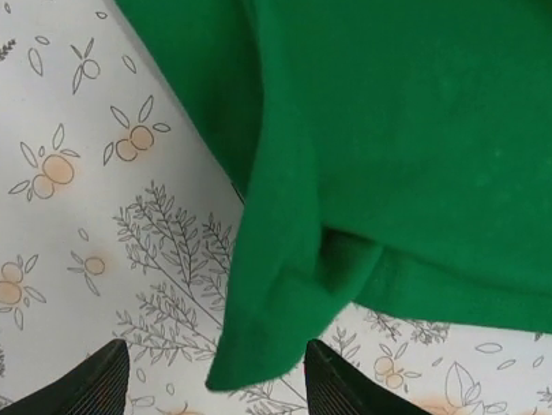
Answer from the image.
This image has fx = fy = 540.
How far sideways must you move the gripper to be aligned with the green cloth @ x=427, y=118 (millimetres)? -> 82 millimetres right to line up with the green cloth @ x=427, y=118.
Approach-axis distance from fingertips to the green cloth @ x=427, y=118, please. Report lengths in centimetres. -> It's 10.2 centimetres.
